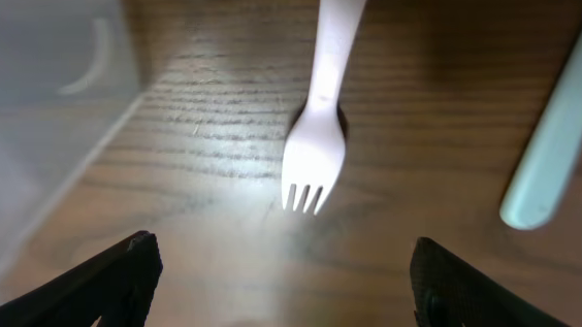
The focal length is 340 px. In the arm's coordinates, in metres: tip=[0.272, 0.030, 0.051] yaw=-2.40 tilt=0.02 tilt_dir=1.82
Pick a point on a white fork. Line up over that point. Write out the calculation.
White fork: at (315, 150)
Where the gripper would land: (282, 165)
Gap right in the image ≈ 0.014 m
Gap up in the image ≈ 0.008 m
Image right, in the arm's axes = (cos(yaw), sin(yaw)) = (cos(-2.40), sin(-2.40)) = (-0.737, -0.675)
Image up, in the arm's axes = (-sin(yaw), cos(yaw)) = (0.675, -0.737)
Move = gap right × image right + gap up × image up = 0.014 × (-0.737, -0.675) + 0.008 × (0.675, -0.737) = (-0.005, -0.015) m
Target = tip + move = (0.272, 0.030) + (-0.005, -0.015) = (0.267, 0.015) m
Distance to move = √((-0.005)² + (-0.015)²) = 0.016 m
Already lined up (within 0.02 m)? 0.016 < 0.02, so yes
